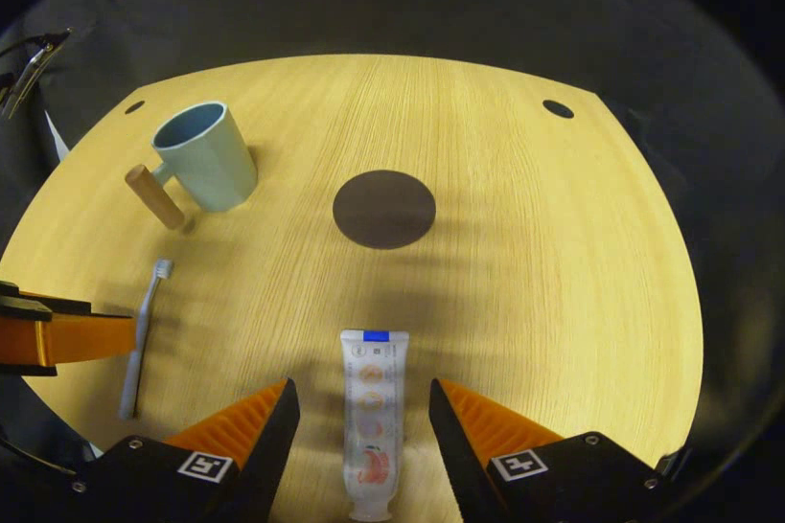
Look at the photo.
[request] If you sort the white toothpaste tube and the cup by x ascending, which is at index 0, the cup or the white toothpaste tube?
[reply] the cup
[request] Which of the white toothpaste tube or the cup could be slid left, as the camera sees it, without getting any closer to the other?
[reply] the cup
